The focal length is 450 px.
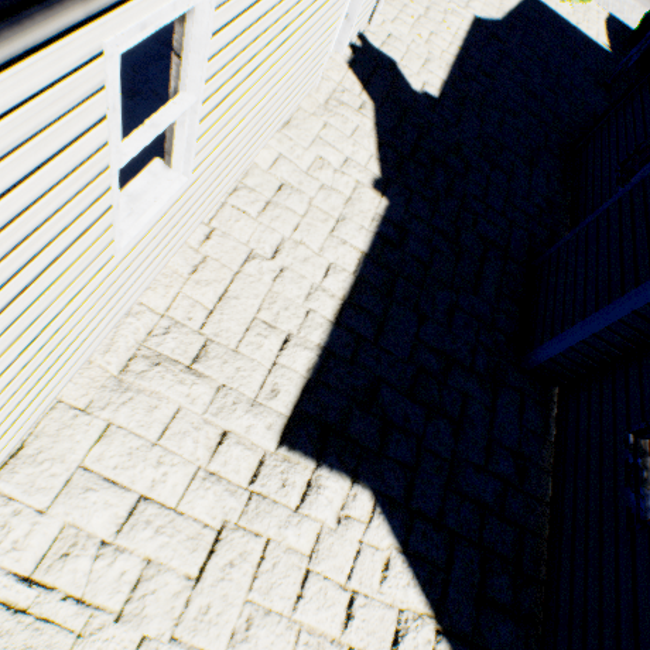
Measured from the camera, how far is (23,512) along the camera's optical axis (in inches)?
129

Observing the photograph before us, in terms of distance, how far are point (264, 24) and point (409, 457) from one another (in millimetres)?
4056

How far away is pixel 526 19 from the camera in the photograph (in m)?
11.8

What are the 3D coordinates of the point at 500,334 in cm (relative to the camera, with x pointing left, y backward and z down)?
(-234, -584, 13)

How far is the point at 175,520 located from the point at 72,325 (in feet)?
5.44

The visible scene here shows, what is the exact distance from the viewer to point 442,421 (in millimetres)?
4849

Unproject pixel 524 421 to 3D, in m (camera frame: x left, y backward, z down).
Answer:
(-2.42, -5.25, 1.17)

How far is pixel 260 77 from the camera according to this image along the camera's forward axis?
4368 mm

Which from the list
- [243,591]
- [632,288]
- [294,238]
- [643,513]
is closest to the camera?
[243,591]

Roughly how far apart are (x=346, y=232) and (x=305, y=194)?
71cm

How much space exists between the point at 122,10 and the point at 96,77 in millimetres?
302

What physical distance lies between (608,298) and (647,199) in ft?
4.31

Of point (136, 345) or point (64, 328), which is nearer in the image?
point (64, 328)

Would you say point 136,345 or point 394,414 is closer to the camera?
point 136,345

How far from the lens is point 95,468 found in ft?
11.7

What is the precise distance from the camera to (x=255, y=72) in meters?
4.16

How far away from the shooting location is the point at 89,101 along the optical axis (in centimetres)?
222

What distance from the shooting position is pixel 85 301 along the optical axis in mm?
3295

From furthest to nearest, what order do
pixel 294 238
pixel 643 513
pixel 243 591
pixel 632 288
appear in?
pixel 294 238 > pixel 632 288 > pixel 643 513 > pixel 243 591

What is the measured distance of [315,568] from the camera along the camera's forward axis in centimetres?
370

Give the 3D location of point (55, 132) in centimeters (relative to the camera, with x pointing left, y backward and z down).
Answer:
(118, -211, -84)

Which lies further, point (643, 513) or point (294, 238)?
point (294, 238)

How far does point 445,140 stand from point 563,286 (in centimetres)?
337
